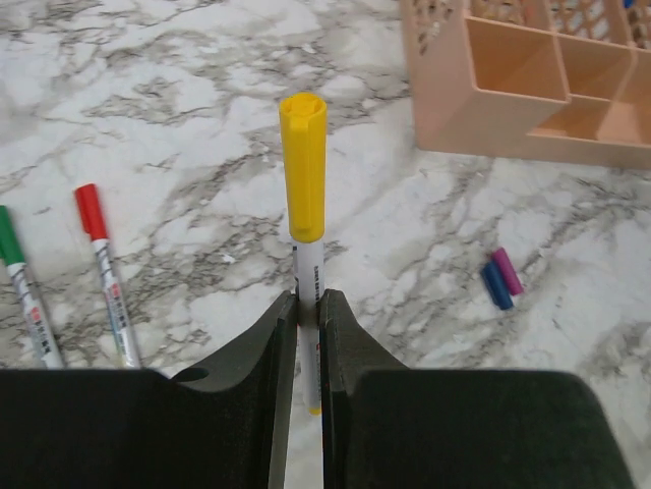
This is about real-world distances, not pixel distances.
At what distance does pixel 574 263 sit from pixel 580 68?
6.88 inches

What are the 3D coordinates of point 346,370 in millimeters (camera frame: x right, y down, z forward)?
(3, 23, 75)

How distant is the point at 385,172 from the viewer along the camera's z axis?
13.52 inches

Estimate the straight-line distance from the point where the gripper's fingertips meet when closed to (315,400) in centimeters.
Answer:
3.8

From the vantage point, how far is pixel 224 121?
1.043ft

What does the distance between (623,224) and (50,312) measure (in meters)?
0.503

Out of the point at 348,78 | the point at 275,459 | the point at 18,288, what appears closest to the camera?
the point at 275,459

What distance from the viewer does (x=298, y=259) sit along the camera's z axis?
12.7cm

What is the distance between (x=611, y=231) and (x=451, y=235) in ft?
0.599

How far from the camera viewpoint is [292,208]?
0.116 meters

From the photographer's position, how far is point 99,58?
1.001 feet

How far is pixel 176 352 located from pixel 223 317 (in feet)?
0.125

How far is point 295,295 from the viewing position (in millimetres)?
137

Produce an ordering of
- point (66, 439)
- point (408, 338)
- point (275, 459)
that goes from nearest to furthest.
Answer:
point (66, 439)
point (275, 459)
point (408, 338)

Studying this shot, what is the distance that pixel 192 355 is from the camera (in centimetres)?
27.0

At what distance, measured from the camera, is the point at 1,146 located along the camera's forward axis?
0.892 feet

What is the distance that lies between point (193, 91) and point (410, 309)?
24.6 centimetres

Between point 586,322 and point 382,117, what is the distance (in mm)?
261

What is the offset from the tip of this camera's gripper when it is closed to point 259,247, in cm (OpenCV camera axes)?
(-4.5, -2.1, 15.1)

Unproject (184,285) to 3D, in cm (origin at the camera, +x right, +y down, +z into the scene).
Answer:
(-10.2, 2.5, 27.9)

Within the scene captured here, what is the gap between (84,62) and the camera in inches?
11.87

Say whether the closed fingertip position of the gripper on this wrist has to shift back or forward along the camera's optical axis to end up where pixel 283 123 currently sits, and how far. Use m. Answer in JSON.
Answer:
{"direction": "back", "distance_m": 0.046}

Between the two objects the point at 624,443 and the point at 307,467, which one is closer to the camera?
the point at 307,467

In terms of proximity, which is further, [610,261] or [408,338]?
[610,261]

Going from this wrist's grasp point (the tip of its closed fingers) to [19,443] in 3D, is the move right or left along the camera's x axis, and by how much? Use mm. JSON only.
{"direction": "left", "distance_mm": 16}

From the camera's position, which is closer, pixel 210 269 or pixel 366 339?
pixel 366 339

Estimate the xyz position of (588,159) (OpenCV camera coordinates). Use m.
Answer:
(0.259, -0.090, 0.394)
